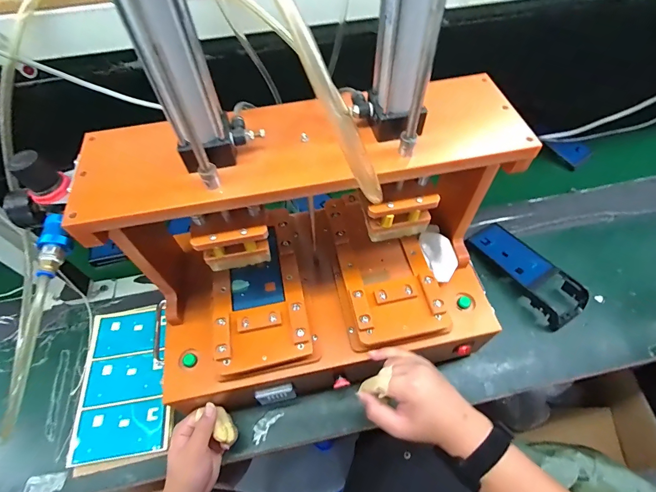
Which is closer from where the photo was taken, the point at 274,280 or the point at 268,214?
the point at 274,280

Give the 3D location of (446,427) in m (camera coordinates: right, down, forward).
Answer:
(0.130, 0.199, 0.389)

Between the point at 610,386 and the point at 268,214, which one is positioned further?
the point at 610,386

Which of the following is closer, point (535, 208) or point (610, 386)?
point (535, 208)

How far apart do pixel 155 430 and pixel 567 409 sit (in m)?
1.08

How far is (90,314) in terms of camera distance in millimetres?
631

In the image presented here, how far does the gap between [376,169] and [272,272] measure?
247mm

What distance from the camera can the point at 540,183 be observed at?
108.7cm

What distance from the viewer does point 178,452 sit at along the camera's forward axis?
450 mm

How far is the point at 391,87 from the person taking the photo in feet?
1.00

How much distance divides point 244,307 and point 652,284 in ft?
2.37

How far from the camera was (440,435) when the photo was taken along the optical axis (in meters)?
0.39

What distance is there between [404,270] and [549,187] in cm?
83.5

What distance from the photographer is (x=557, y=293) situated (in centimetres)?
63.4

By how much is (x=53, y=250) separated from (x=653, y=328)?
86.1 centimetres

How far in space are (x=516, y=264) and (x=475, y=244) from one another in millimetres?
79

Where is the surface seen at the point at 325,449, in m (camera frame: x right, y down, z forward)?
(-0.007, 0.693, 1.205)

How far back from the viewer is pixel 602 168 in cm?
102.7

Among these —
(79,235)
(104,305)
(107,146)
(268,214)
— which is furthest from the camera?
(104,305)

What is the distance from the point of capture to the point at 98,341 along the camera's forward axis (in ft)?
1.96

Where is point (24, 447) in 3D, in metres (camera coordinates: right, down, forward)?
(-0.452, 0.301, 0.527)

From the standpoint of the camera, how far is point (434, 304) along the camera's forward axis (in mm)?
460

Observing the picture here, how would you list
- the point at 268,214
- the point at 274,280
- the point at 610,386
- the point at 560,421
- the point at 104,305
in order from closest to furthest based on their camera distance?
the point at 274,280, the point at 268,214, the point at 104,305, the point at 610,386, the point at 560,421
